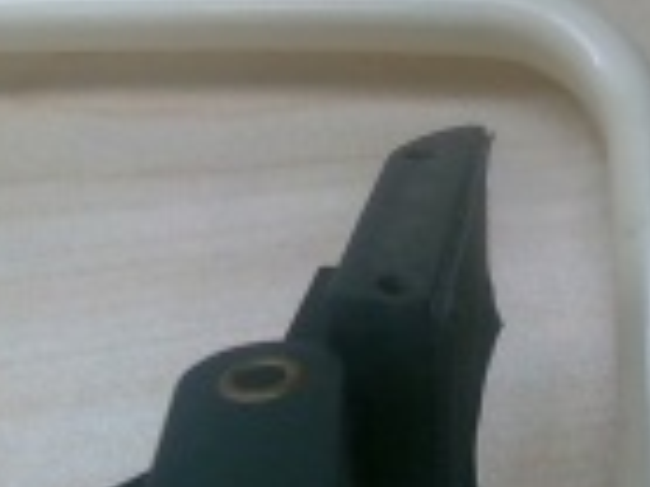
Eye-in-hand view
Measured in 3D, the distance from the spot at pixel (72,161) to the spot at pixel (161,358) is 36 mm.
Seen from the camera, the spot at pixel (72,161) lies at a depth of 167 mm.
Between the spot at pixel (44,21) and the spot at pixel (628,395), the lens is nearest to the spot at pixel (628,395).
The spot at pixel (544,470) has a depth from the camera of 130 mm.
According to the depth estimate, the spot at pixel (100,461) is 149 mm from the camera.
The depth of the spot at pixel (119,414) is 150 mm.
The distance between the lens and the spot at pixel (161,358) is 151 mm.
